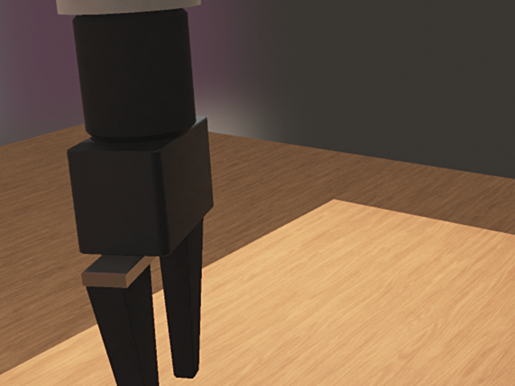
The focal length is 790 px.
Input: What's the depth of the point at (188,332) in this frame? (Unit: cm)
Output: 37.8
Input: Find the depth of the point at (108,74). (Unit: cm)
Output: 30.0
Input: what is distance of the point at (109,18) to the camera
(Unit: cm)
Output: 29.5
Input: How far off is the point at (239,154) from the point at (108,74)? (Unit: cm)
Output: 495.9
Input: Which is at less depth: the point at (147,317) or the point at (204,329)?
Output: point at (147,317)
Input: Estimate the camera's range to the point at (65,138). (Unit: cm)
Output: 585.7
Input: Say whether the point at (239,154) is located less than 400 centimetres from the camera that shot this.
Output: no
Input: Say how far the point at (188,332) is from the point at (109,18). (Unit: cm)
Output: 15.7
